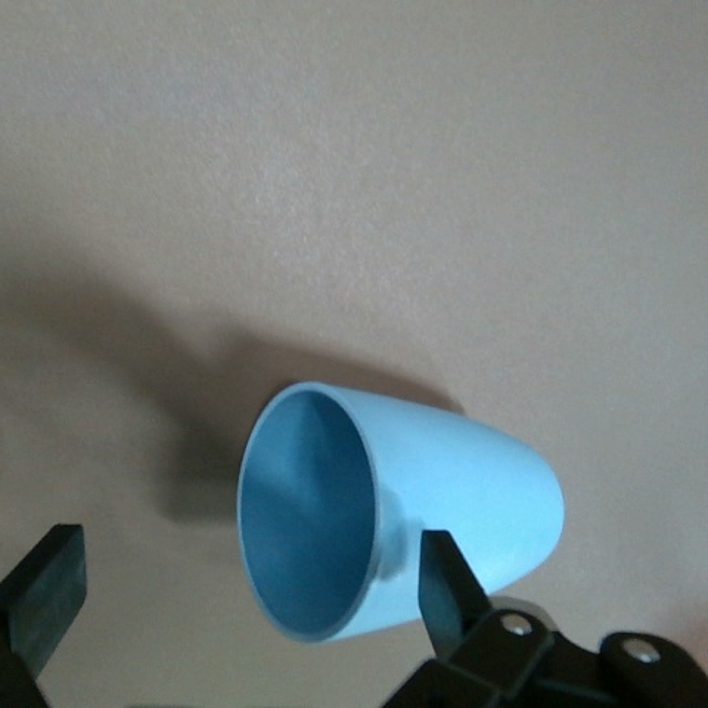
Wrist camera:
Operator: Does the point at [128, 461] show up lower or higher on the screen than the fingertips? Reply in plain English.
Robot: In the photo, the point at [128, 461] appears higher than the fingertips.
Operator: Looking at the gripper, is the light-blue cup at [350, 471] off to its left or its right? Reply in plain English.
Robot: That's right.
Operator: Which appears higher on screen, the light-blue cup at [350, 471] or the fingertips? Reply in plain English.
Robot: The light-blue cup at [350, 471] is higher in the camera image.
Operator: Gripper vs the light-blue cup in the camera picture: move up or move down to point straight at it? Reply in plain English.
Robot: Should be up.
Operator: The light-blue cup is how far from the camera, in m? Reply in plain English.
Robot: Depth: 0.22 meters.
